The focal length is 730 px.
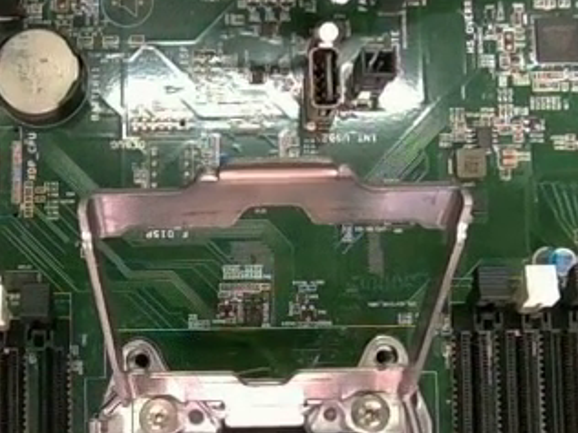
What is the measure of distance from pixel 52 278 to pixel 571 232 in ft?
0.397

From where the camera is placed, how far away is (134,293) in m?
0.163

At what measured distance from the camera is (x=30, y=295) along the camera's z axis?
0.473ft

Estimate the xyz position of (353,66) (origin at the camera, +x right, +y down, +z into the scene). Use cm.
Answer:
(1.5, -3.4, 17.4)

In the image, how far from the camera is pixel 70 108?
168 millimetres

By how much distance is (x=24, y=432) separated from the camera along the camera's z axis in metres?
0.153

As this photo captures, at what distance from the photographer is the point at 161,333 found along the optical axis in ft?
0.531

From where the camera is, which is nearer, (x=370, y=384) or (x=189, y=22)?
(x=370, y=384)

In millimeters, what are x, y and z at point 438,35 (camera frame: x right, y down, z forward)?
(35, -42, 181)

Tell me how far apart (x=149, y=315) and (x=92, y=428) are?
0.093 feet

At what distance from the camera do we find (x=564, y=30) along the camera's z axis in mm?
183

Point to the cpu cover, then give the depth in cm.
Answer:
[277,190], 11.1 cm

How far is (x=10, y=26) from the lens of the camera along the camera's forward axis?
172 mm

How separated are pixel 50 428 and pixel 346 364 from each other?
68 mm

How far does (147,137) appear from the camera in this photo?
6.70 inches
